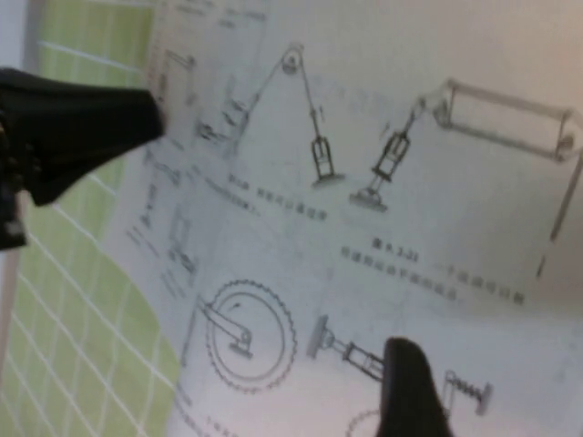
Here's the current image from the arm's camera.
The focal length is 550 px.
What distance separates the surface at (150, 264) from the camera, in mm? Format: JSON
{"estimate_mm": 295}
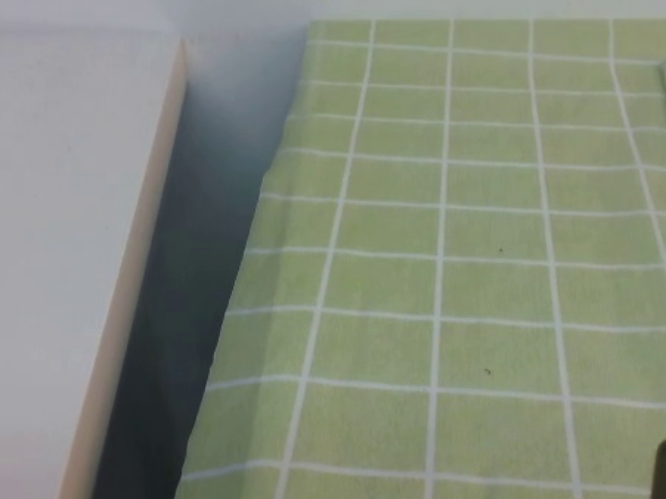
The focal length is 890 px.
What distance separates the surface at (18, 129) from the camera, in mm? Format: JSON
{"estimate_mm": 519}
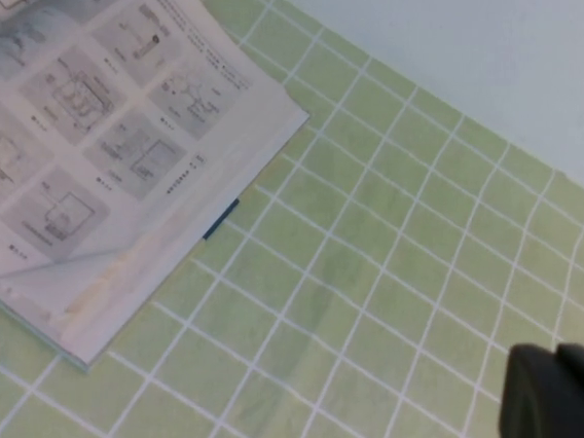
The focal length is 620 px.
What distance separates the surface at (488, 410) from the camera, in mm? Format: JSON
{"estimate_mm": 432}
